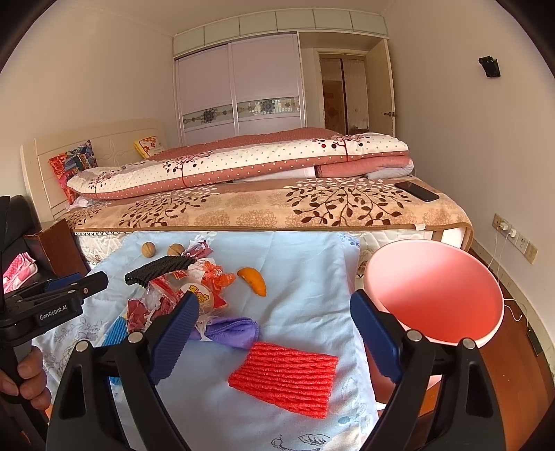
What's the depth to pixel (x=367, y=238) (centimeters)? 52.3 cm
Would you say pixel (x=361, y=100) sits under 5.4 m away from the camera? Yes
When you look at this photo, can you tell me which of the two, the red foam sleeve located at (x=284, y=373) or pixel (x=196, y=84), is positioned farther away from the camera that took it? Pixel (x=196, y=84)
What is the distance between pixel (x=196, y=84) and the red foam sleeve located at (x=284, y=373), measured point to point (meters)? 3.207 m
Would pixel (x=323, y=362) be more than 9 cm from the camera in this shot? Yes
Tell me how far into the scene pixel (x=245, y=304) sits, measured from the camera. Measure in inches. 11.0 in
